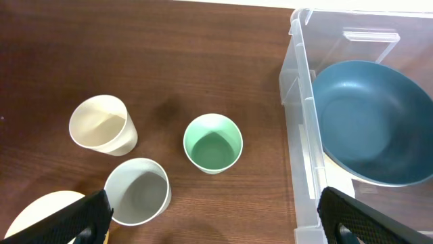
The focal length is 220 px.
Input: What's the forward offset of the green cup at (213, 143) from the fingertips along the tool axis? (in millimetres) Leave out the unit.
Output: 236
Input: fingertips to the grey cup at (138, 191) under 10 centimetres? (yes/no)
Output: No
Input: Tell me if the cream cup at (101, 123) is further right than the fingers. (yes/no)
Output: No
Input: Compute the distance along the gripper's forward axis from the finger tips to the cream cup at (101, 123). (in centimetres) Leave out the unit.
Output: 22.7
